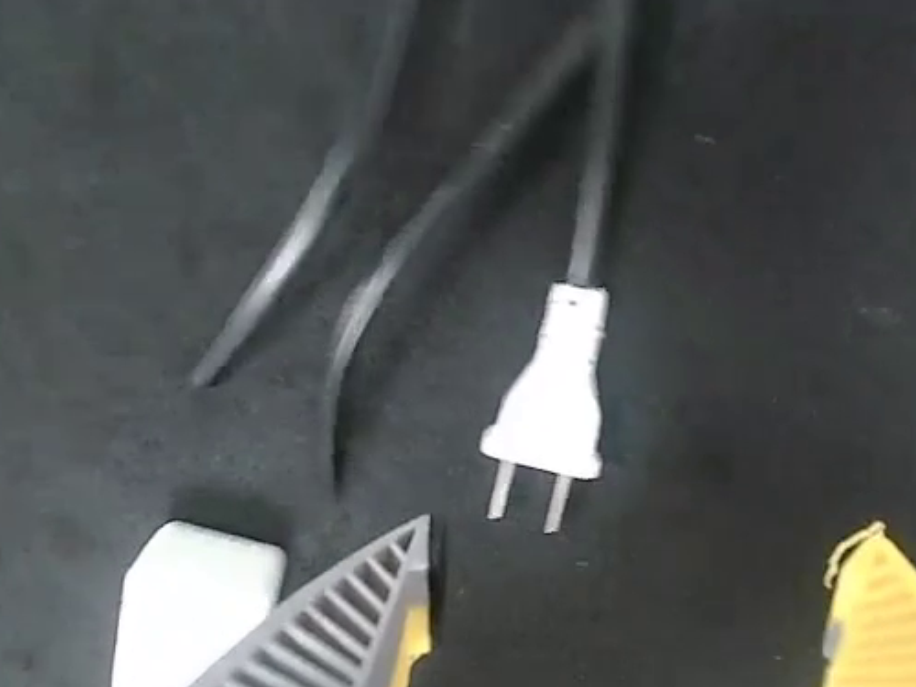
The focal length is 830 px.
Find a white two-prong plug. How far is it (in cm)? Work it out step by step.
Position in the image: (546, 425)
Edges: (500, 405), (599, 409)
Size in pixels = √((599 − 500)² + (409 − 405)²) = 99 px
Physical size ≈ 2.2 cm
Distance = focal length × physical size ÷ size in pixels = 830 × 2.2 ÷ 99 = 18.4 cm
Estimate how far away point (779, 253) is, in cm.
17.8
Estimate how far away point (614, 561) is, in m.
0.202
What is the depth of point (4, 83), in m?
0.167
